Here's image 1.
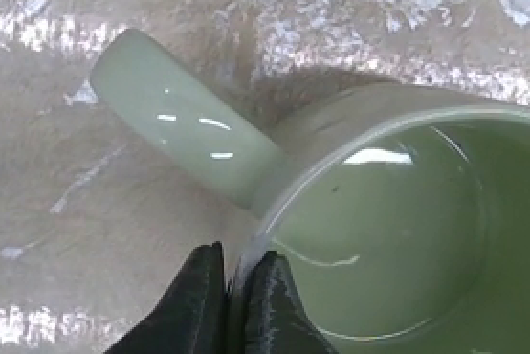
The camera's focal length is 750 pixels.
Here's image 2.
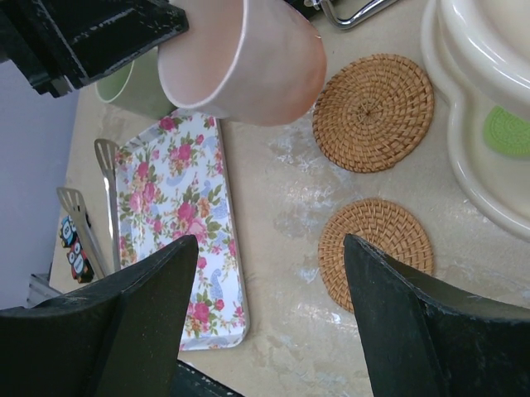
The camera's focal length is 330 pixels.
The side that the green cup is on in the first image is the right.
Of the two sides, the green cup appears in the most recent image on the left.
